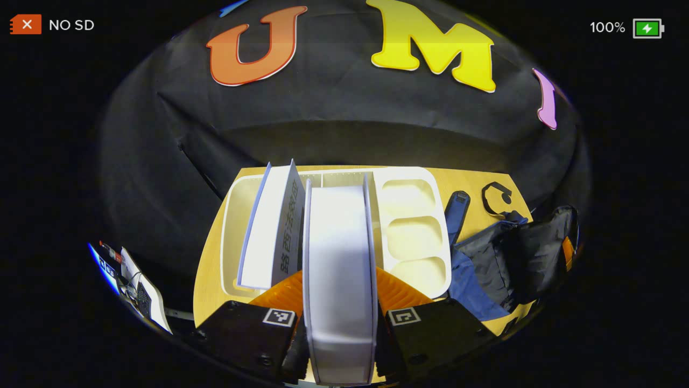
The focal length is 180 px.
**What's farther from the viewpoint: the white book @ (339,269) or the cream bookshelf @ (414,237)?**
Given the white book @ (339,269) and the cream bookshelf @ (414,237), the farther one from the lens is the cream bookshelf.

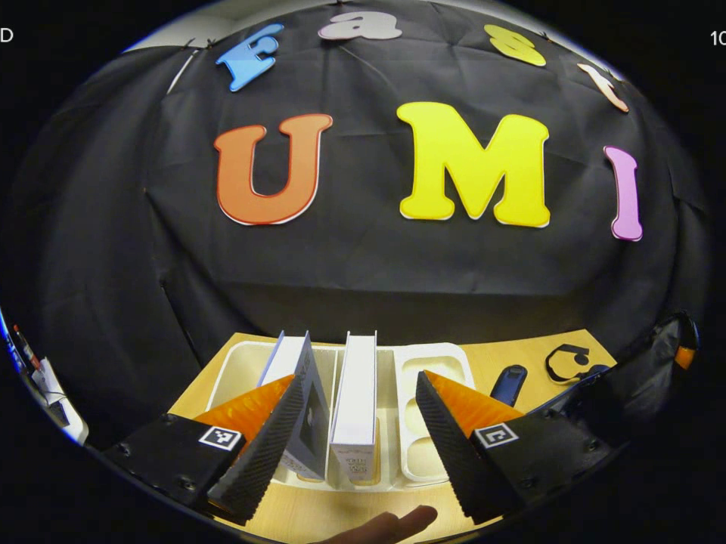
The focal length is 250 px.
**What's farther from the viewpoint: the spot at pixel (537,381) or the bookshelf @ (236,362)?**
Given the spot at pixel (537,381) and the bookshelf @ (236,362), the farther one from the lens is the spot at pixel (537,381).

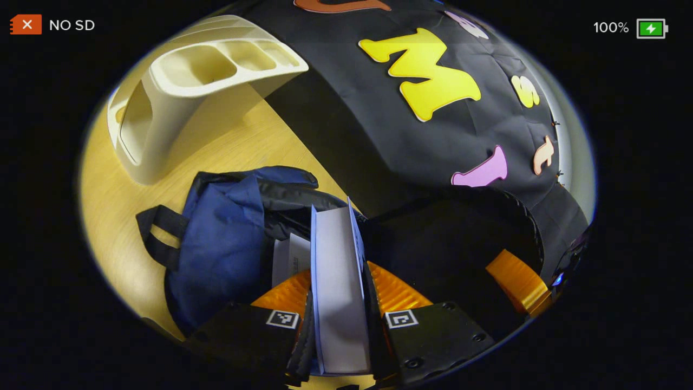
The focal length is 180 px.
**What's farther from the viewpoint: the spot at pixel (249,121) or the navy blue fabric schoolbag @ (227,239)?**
Given the spot at pixel (249,121) and the navy blue fabric schoolbag @ (227,239), the farther one from the lens is the spot at pixel (249,121).

